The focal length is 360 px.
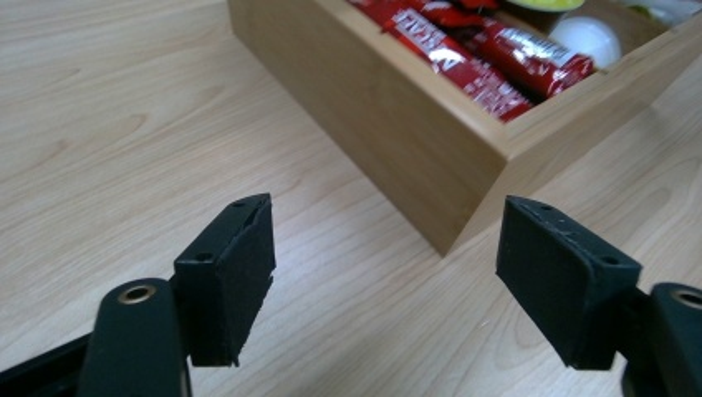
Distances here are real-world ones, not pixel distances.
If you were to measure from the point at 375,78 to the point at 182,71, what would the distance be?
0.152 meters

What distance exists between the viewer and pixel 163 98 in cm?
22.3

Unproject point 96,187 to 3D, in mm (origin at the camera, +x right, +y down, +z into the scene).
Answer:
(-129, -5, 182)

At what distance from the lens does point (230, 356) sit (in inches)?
2.39

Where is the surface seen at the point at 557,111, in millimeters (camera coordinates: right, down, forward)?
(78, -33, 134)

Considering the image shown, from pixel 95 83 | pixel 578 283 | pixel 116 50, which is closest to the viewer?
pixel 578 283

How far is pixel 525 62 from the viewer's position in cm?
15.8

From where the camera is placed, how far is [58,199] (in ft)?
0.577

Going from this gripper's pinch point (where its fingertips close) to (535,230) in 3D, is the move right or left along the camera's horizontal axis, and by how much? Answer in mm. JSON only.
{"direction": "right", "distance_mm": 31}

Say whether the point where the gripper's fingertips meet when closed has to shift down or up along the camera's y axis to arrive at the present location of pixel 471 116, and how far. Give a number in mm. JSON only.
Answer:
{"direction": "up", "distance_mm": 35}

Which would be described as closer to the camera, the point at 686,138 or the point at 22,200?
the point at 22,200

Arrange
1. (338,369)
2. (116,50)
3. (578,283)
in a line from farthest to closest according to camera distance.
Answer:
(116,50)
(338,369)
(578,283)

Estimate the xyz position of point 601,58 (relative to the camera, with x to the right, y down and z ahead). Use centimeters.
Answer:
(14.1, -7.8, 19.9)

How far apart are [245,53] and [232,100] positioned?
0.050 m

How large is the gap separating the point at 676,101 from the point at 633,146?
8.2 cm

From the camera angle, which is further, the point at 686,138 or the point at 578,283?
the point at 686,138

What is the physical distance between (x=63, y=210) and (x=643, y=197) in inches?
12.67

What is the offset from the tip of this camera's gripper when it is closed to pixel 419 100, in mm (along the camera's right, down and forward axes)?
(17, -45, 27)

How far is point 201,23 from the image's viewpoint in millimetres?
273

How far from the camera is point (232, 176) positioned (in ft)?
0.647

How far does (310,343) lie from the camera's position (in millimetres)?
150

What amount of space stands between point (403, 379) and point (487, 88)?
0.122 meters

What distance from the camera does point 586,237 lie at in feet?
0.233

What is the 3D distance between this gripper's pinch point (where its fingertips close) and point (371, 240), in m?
0.071

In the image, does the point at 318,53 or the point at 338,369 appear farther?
the point at 318,53

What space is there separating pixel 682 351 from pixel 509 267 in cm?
4.3

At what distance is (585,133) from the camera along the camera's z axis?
17.4cm
